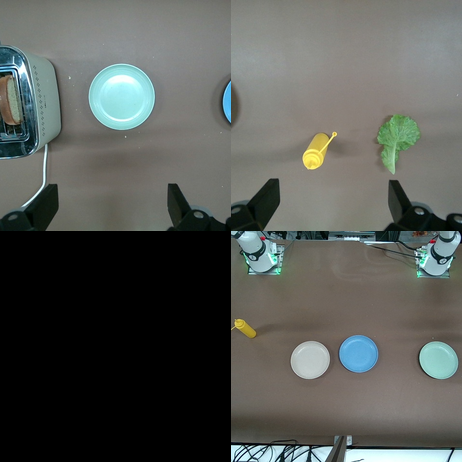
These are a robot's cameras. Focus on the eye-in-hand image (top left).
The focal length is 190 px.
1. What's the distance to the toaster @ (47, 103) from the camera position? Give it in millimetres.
479
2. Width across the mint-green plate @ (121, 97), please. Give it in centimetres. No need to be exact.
20
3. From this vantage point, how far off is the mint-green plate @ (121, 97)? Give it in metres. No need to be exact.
0.58
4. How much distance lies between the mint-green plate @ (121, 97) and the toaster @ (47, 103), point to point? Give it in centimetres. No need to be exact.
22
